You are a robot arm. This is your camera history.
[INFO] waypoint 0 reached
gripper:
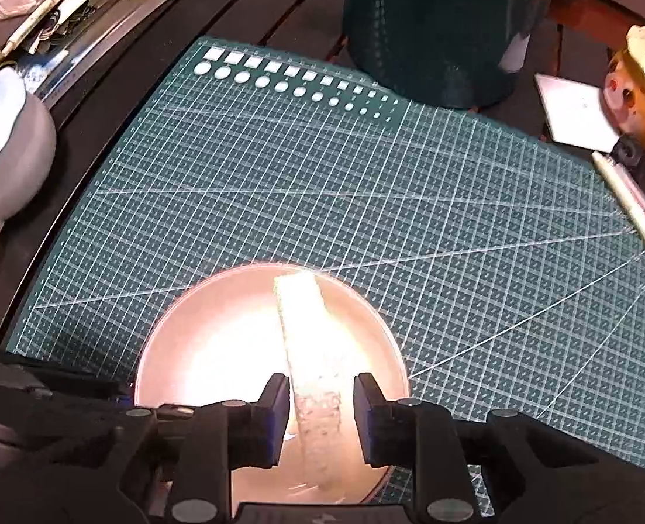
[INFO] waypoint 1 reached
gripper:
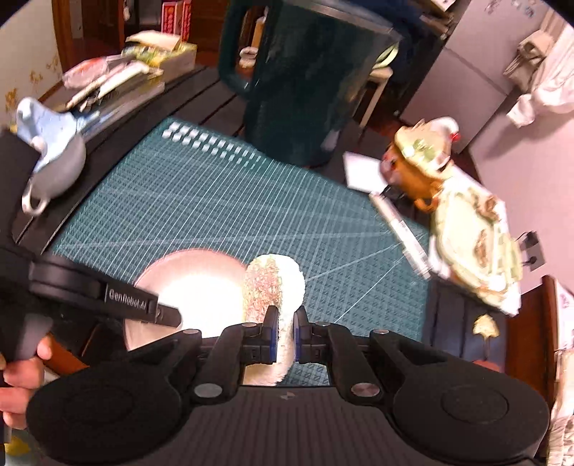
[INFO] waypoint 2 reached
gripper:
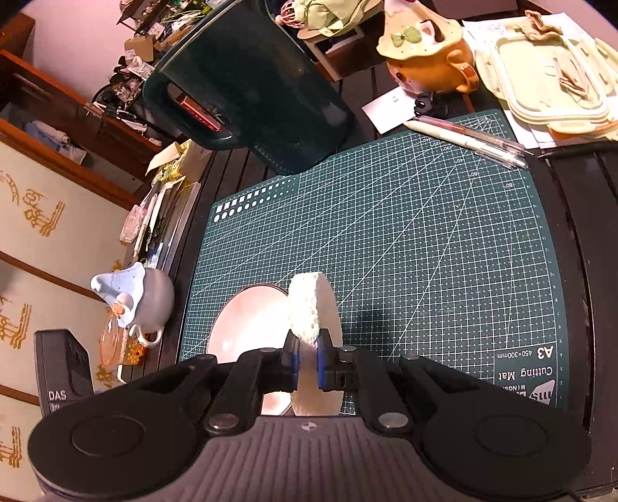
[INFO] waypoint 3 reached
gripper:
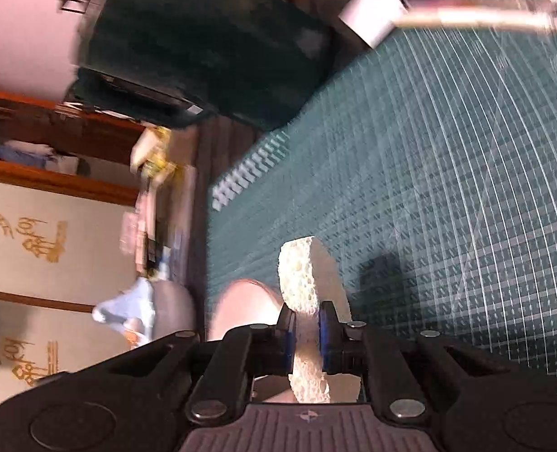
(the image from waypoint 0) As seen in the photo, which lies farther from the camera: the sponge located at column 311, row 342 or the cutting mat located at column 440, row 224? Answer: the cutting mat
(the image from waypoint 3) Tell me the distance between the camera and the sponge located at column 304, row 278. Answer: 12.8 cm
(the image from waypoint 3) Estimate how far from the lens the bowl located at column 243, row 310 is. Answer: 22.2 cm
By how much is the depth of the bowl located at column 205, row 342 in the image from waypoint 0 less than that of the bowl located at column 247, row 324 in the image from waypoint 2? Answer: 4.9 cm
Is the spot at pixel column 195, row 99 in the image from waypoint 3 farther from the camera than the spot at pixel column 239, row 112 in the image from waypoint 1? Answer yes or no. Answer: no
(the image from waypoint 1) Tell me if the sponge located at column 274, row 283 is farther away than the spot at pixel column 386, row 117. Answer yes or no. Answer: no
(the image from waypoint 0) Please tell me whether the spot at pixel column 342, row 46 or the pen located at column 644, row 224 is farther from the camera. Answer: the spot at pixel column 342, row 46
